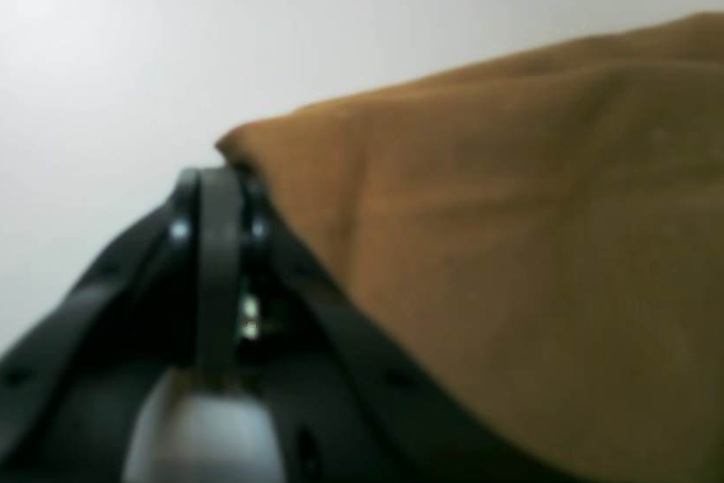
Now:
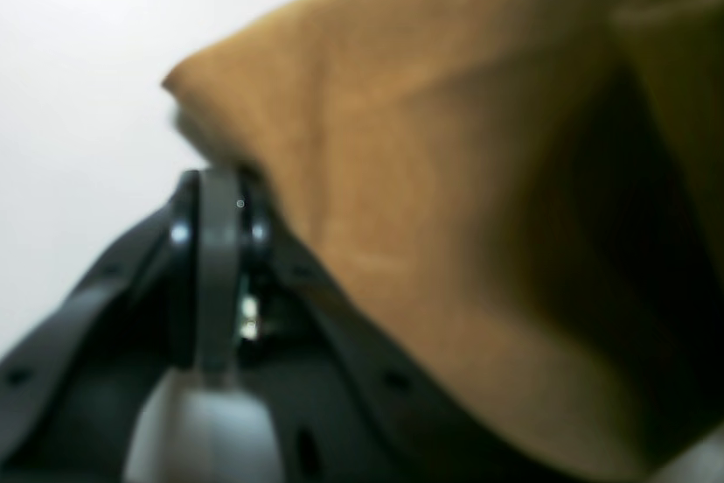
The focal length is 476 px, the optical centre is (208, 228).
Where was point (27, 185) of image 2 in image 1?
out of view
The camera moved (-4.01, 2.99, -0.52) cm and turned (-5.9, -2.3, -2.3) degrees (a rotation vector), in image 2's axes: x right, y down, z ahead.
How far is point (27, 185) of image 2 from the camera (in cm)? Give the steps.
Match in image 1: out of view, so can't triangulate
Depth by eye: about 10.6 cm
